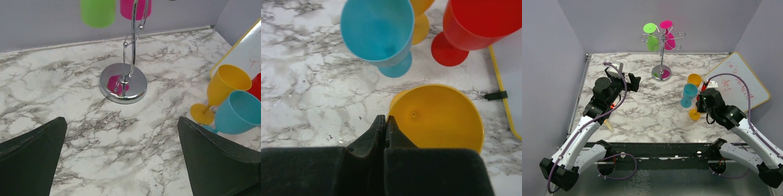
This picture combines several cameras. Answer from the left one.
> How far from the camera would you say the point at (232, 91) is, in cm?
Roughly 41.0 cm
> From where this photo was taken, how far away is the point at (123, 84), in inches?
Roughly 21.8 in
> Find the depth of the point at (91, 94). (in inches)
Roughly 21.2 in
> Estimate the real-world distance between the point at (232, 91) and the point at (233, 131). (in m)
Roughly 0.085 m
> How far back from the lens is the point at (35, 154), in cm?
Roughly 10.1 cm
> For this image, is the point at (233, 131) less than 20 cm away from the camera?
No
